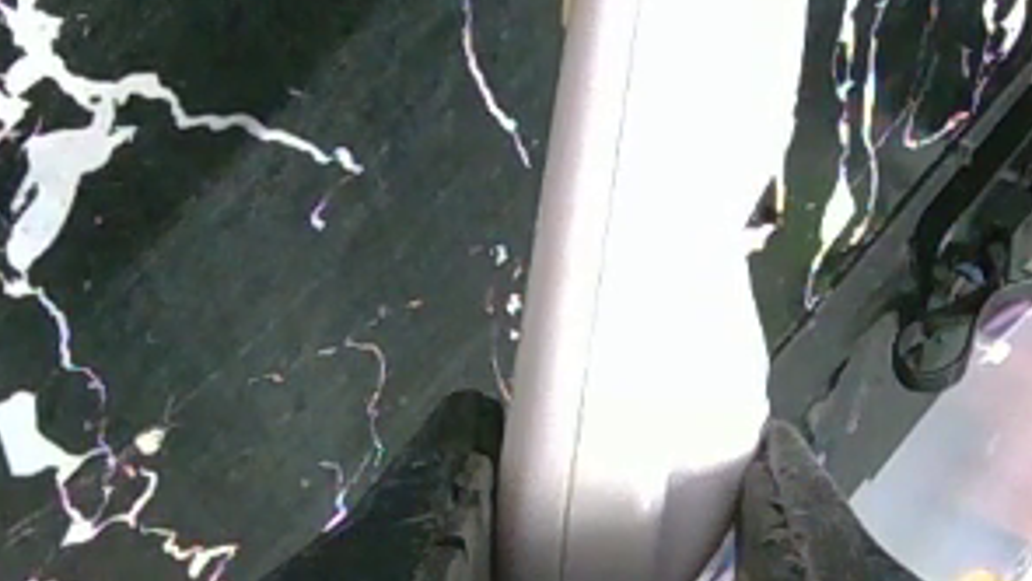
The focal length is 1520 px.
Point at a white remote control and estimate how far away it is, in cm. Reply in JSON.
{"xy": [641, 369], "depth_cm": 12.3}
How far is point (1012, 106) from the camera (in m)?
0.43
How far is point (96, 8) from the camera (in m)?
0.15
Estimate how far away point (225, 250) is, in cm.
18.6
